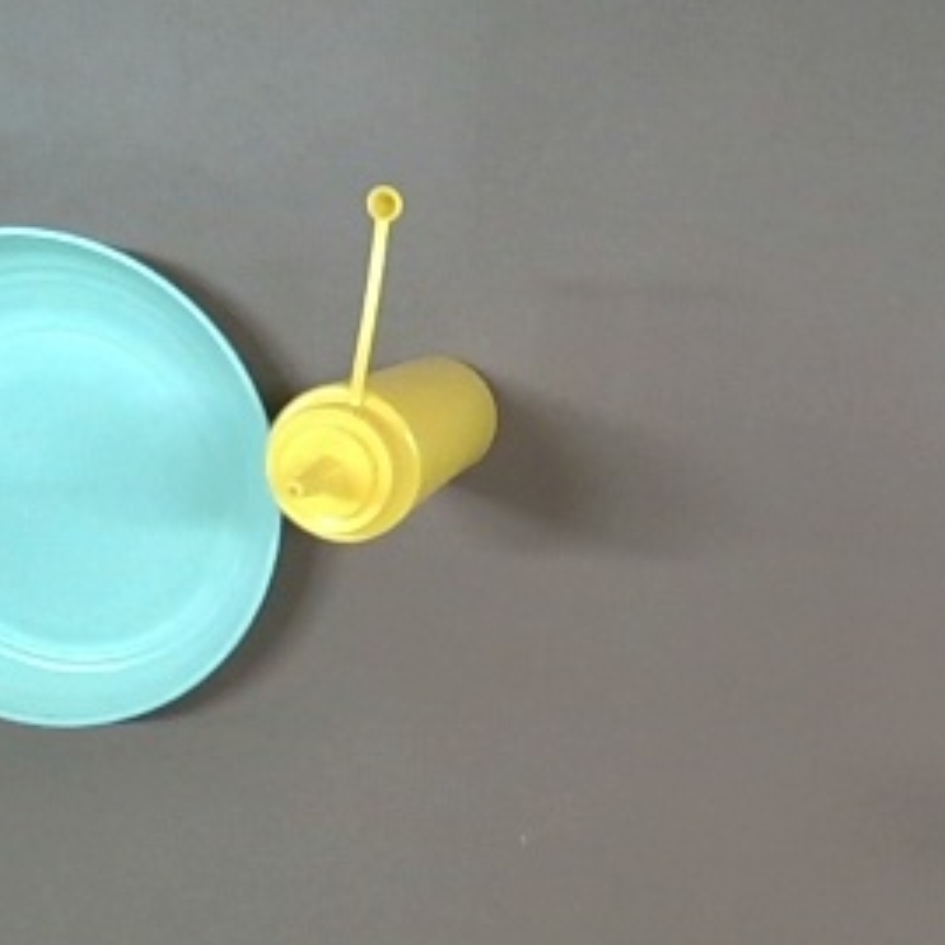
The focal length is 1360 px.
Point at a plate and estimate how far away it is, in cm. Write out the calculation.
Position in the image: (33, 491)
Endpoints: (36, 229), (36, 722)
Apparent span = 722 - 229 = 493 px
Real span ≈ 19.9 cm
Depth = focal length × real span / apparent span = 1360 × 19.9 / 493 = 54.9 cm
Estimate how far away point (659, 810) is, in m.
0.57
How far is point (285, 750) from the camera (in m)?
0.58
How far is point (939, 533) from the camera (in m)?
0.54
